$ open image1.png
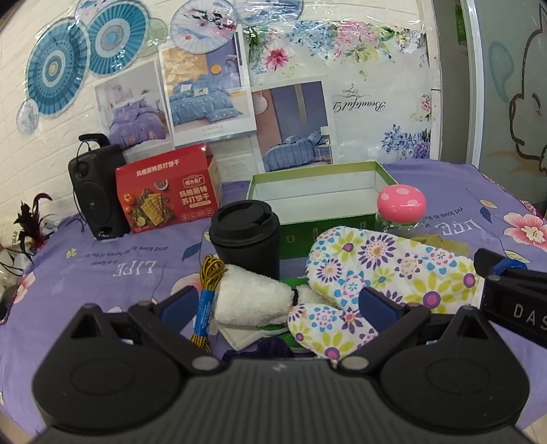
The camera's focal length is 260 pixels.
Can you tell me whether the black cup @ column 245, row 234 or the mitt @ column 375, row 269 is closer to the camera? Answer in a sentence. The mitt is closest.
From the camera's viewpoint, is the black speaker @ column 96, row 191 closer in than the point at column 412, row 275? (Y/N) N.
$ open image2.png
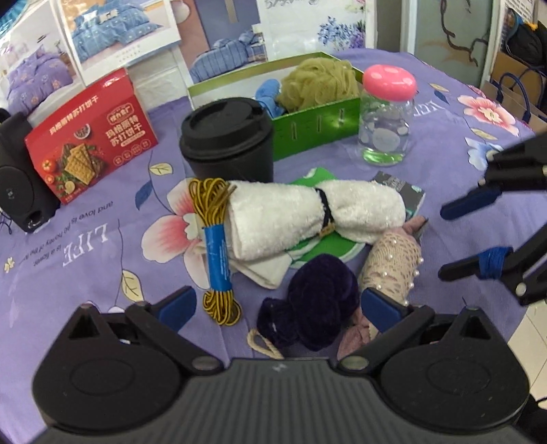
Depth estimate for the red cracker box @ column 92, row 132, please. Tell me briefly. Close to 0.317 m.
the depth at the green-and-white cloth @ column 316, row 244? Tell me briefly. 0.242 m from the camera.
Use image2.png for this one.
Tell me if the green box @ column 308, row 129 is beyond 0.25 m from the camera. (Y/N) Y.
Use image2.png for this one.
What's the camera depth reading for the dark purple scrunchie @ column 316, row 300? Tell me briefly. Roughly 0.166 m from the viewpoint.
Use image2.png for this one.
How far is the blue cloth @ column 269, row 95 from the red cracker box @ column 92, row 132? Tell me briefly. Approximately 0.309 m.
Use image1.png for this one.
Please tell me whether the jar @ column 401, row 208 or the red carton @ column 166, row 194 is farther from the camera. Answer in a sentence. The red carton, it's more distant.
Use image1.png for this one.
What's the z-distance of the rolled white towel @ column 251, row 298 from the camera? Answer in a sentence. It's 0.251 m away.
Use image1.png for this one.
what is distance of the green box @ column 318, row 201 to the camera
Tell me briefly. 0.546 m from the camera.
